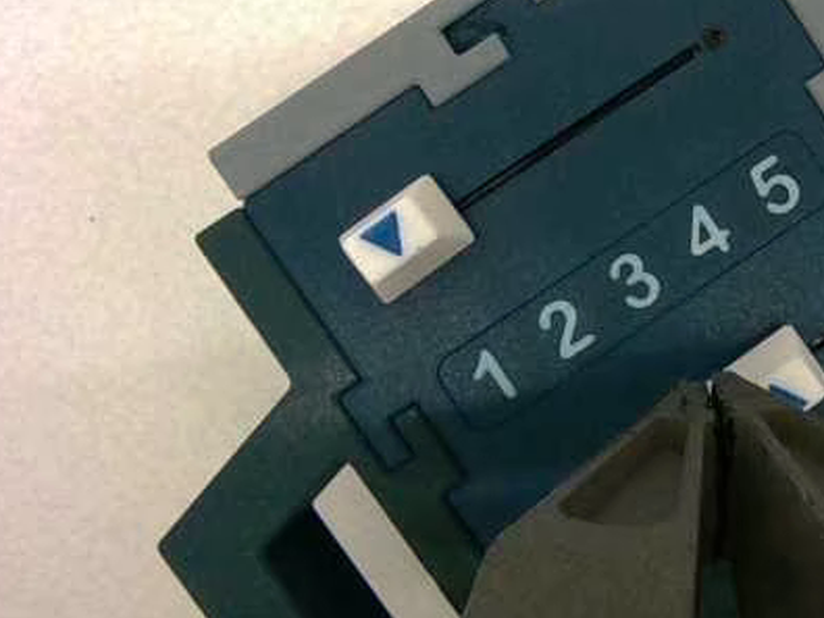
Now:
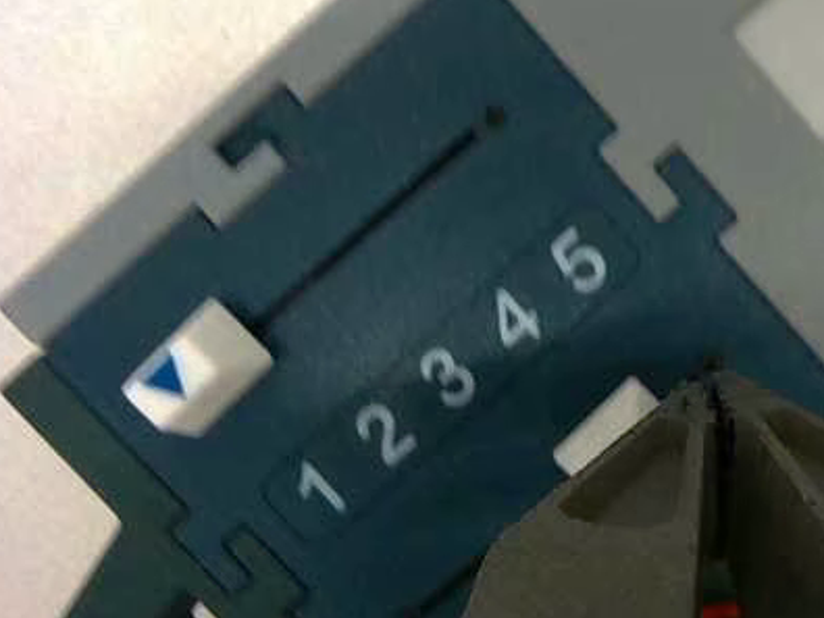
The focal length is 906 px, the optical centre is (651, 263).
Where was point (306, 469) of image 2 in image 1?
[484, 354]
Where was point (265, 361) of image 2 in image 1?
[469, 238]
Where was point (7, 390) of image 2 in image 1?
[199, 238]
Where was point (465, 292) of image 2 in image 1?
[663, 201]
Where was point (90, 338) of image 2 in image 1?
[293, 197]
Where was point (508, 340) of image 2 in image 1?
[698, 253]
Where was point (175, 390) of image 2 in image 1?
[392, 249]
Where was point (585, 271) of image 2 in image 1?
[780, 197]
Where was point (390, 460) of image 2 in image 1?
[566, 356]
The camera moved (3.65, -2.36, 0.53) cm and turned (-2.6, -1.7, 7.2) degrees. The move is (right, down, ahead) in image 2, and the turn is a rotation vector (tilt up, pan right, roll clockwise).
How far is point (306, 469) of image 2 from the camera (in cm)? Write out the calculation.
Match in image 1: (484, 354)
Lens distortion: small
Corrected for the turn = (484, 354) rotated by (2.6, 1.7, -7.2) degrees = (522, 331)
Shift in x = 522 - 306 = 216 px
Pixels from centre = 522 - 651 = -129 px
Depth = (focal length * move right - pixels from centre * move ahead) / shift = (906 * 3.65 - (-129) * 0.53) / 216 = (3306.9 - (-68.37)) / 216 = 3375.27 / 216 = 15.6 cm
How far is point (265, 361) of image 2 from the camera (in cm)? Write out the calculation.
Match in image 1: (469, 238)
Lens distortion: small
Corrected for the turn = (469, 238) rotated by (2.6, 1.7, -7.2) degrees = (492, 218)
Shift in x = 492 - 265 = 227 px
Pixels from centre = 492 - 651 = -159 px
Depth = (focal length * move right - pixels from centre * move ahead) / shift = (906 * 3.65 - (-159) * 0.53) / 227 = (3306.9 - (-84.27)) / 227 = 3391.17 / 227 = 14.9 cm
